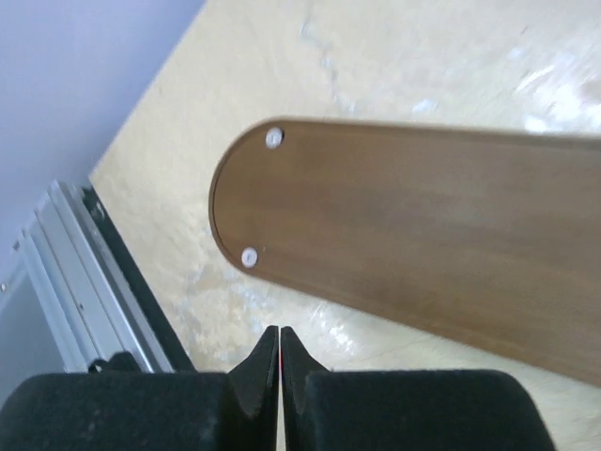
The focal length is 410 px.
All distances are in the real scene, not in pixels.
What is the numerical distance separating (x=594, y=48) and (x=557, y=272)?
0.116m

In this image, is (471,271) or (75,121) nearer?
(471,271)

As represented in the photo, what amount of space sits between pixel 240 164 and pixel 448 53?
141 millimetres

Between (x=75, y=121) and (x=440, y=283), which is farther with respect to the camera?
(x=75, y=121)

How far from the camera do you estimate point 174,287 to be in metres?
0.321

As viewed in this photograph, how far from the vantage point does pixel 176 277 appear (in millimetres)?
321

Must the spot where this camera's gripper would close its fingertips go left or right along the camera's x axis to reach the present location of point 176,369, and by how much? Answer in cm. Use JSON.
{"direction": "left", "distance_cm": 9.0}

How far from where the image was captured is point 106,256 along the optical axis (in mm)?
372

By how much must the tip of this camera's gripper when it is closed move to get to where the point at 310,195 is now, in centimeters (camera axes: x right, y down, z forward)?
(1.3, -5.5, 9.4)

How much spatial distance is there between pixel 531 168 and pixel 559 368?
0.087 meters

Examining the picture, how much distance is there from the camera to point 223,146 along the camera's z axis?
0.314 metres

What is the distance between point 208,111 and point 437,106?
17.9cm

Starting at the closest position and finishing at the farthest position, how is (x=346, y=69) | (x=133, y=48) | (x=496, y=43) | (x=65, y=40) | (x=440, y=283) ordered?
1. (x=440, y=283)
2. (x=496, y=43)
3. (x=346, y=69)
4. (x=65, y=40)
5. (x=133, y=48)

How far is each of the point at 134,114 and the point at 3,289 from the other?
0.251 metres

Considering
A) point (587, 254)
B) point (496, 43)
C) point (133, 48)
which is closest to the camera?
point (587, 254)

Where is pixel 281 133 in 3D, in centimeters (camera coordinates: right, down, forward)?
(-1.2, -5.7, 25.4)

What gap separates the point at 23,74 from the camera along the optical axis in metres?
0.320

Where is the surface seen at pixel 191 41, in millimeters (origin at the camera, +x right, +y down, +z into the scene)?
(-95, -158, 348)

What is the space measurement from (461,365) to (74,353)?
12.92 inches

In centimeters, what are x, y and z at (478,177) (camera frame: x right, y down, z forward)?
(8.5, -2.3, 19.8)

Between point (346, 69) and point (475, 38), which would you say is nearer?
point (475, 38)

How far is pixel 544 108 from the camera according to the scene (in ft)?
0.692

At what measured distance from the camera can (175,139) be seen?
341 millimetres

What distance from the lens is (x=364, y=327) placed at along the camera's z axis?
0.793 feet

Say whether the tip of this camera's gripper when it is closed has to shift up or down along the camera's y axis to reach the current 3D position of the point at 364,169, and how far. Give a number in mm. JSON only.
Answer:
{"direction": "up", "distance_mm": 68}

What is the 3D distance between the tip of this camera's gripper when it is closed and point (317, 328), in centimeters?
11.5

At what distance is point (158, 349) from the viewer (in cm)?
32.5
